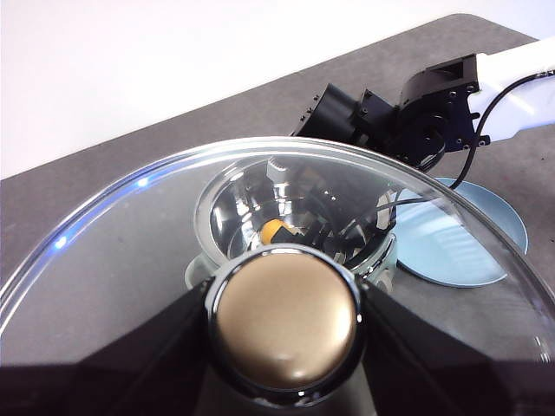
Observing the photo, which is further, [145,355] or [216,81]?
[216,81]

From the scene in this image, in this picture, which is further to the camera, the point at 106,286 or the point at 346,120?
the point at 346,120

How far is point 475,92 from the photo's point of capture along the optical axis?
0.330 m

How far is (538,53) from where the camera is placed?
1.046ft

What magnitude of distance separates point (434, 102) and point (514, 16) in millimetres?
1164

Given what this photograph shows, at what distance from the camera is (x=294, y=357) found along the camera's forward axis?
3.81 inches

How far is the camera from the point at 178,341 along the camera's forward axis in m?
0.093

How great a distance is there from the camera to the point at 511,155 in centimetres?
69.0

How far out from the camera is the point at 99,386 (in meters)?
0.063

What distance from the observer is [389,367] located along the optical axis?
0.313 ft

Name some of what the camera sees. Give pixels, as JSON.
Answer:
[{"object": "lid", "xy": [131, 251]}]

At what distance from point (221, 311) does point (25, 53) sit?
2.479 ft

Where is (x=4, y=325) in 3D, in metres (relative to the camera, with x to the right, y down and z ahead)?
(-0.108, 0.045, 0.152)

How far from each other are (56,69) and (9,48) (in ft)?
0.253

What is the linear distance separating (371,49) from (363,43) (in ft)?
0.124

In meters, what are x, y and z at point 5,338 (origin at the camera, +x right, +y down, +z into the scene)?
(-0.106, 0.050, 0.150)

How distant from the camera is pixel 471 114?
34.3 centimetres

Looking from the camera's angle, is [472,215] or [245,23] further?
[245,23]
